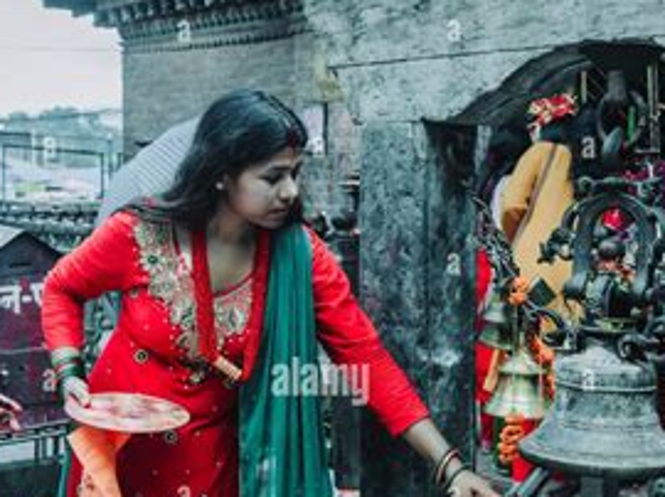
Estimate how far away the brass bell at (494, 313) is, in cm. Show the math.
Edge pixels: (501, 287), (494, 349)
True size ≈ 17.8 cm
Size in the image = √((501 − 494)² + (349 − 287)²) = 62 px
Focal length ≈ 1170 px
Distance = focal length × true size / size in the image = 1170 × 17.8 / 62 = 335.9 cm
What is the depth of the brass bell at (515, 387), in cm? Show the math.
Edge pixels: (522, 342), (521, 421)
True size ≈ 25.4 cm
Size in the image = √((522 − 521)² + (421 − 342)²) = 79 px
Distance = focal length × true size / size in the image = 1170 × 25.4 / 79 = 376.2 cm
